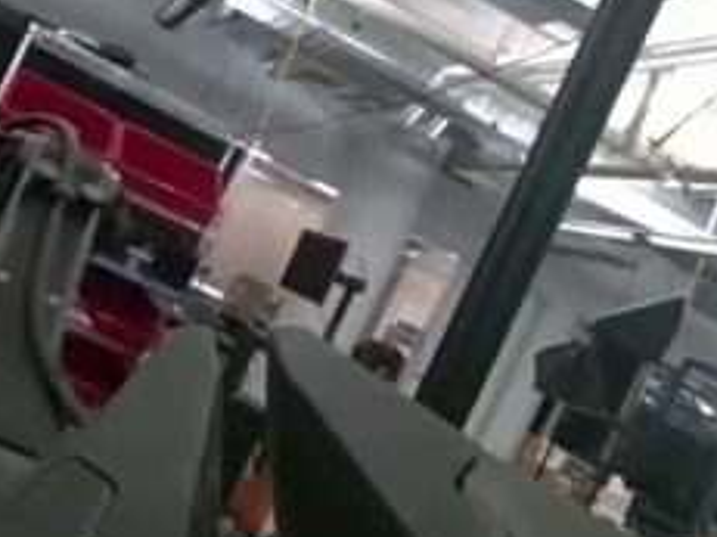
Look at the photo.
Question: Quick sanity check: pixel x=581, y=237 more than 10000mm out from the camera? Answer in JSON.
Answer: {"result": false}

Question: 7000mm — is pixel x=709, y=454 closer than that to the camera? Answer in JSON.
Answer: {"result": true}

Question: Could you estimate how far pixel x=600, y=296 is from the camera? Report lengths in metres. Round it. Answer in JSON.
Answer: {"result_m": 4.77}

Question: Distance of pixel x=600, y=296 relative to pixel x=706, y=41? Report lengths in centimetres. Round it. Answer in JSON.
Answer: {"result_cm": 131}

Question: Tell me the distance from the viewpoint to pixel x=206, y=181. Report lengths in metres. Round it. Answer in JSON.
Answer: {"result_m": 4.09}

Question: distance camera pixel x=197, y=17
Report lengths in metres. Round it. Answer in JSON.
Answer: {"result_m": 4.40}

